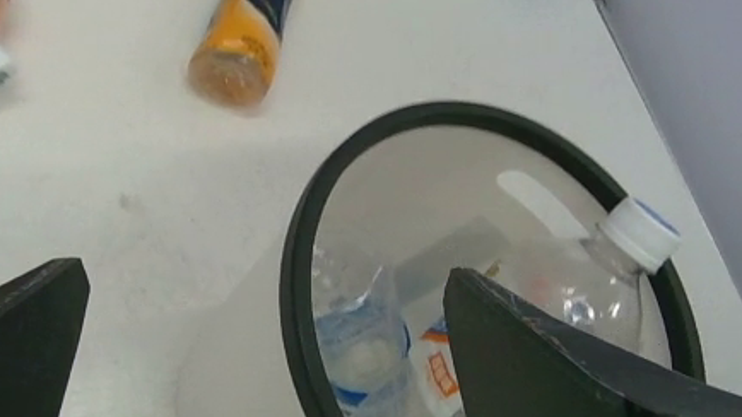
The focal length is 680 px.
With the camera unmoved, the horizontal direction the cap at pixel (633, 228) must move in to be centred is left.
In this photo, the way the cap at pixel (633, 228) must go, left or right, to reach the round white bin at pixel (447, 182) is left.
